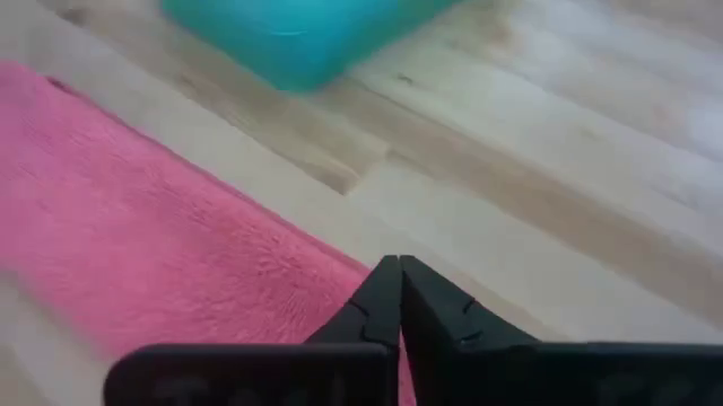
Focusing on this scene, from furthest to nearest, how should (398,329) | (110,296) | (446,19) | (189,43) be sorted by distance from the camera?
1. (446,19)
2. (189,43)
3. (110,296)
4. (398,329)

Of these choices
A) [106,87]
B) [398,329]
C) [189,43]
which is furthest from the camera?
[189,43]

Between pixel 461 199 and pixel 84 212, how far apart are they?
186mm

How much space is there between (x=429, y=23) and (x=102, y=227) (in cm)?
26.1

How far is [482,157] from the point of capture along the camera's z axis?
8.16 inches

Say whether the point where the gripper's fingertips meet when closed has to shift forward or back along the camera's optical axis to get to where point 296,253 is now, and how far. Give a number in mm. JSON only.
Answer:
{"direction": "forward", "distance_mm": 59}

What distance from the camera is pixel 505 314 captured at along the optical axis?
15.6 cm

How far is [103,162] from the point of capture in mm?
193

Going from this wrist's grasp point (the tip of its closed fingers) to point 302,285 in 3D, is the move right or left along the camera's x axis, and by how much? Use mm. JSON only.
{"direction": "left", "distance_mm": 37}

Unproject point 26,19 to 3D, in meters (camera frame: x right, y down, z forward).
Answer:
(-0.245, -0.136, 0.265)

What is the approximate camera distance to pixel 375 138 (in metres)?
0.212

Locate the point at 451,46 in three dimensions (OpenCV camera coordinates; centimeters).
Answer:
(6.5, -11.8, 27.0)

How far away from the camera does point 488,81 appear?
0.248 metres

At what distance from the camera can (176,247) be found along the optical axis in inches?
6.56

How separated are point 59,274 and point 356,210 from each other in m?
0.134

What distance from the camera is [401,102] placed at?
232mm

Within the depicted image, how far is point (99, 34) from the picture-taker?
26.0 centimetres

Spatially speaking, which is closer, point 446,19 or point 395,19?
point 395,19

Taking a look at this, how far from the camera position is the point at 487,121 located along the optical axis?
225 mm

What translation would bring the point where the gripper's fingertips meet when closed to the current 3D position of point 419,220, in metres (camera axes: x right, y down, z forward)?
(0.017, -0.011, 0.072)

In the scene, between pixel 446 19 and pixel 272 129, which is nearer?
pixel 272 129

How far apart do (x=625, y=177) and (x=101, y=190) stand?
0.280m

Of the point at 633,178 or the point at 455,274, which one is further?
the point at 633,178

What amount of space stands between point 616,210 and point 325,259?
15.3cm

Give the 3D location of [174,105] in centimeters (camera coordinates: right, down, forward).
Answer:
(-11.4, -6.1, 22.1)

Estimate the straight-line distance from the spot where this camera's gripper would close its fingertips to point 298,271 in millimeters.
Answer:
67

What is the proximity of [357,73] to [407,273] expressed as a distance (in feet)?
0.622
